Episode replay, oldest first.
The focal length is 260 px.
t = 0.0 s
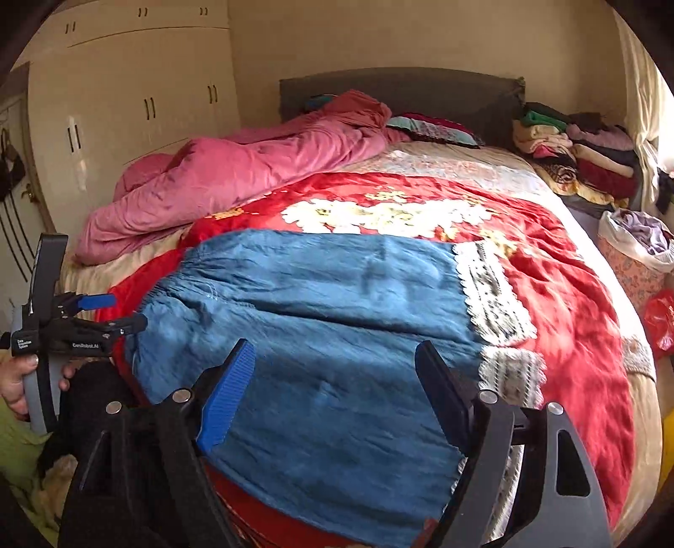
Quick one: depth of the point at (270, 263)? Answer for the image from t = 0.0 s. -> 0.378 m
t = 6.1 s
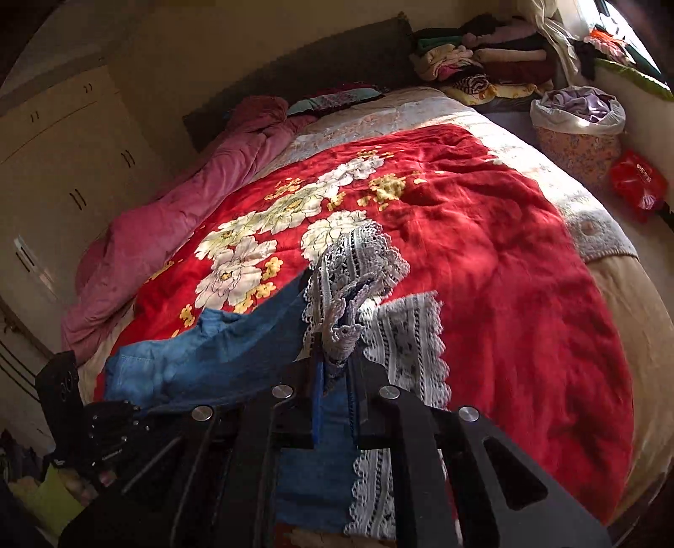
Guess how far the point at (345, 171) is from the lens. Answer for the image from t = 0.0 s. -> 0.842 m
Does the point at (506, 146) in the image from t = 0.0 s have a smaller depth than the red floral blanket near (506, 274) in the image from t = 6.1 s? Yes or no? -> No
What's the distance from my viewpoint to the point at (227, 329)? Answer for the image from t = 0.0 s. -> 0.276 m
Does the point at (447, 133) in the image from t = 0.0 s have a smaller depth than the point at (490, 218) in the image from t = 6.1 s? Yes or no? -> No
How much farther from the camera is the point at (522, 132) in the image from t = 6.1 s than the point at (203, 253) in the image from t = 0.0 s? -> 0.609 m
